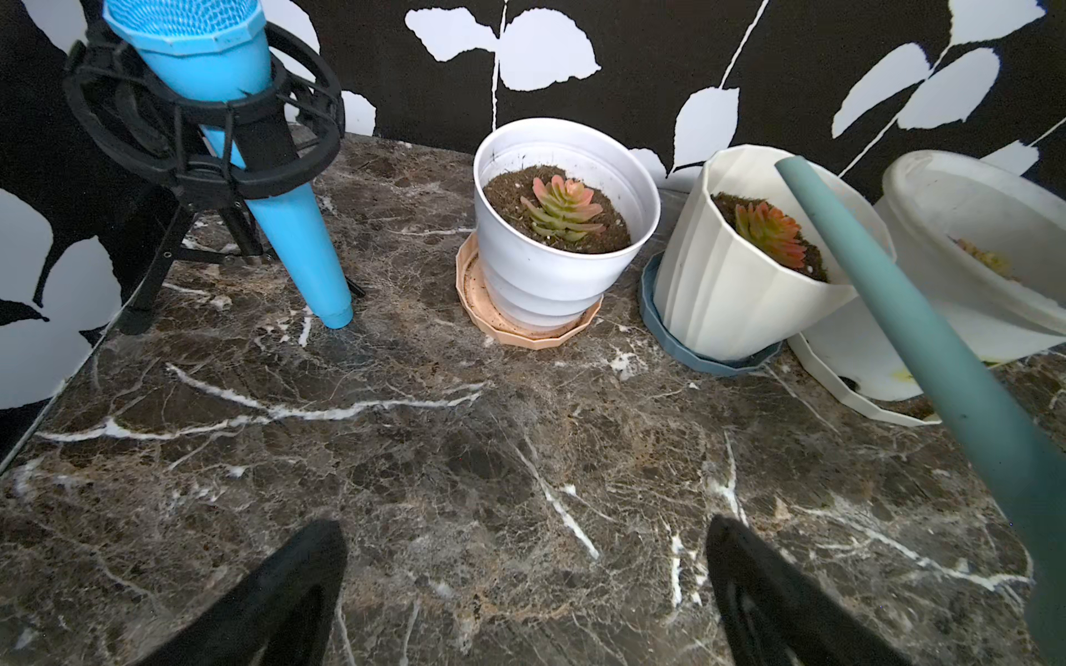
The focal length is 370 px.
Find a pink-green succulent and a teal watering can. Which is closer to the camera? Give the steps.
Pink-green succulent: at (568, 211), depth ≈ 26.8 cm
Teal watering can: at (956, 392), depth ≈ 14.7 cm
Compare the depths: 14.7 < 26.8
Closer to the camera: teal watering can
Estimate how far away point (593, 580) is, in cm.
23.4
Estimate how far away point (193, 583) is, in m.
0.207
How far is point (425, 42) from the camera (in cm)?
38.6
